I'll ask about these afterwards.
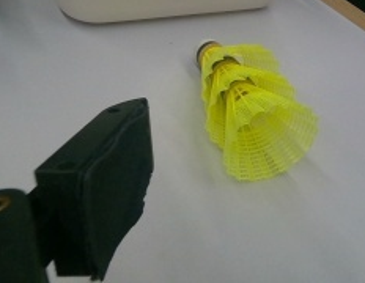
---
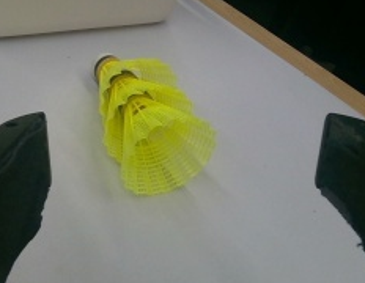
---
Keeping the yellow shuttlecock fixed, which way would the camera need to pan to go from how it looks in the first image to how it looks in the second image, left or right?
Right
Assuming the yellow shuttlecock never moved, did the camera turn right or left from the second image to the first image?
Left
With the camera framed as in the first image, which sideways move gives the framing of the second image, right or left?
Right
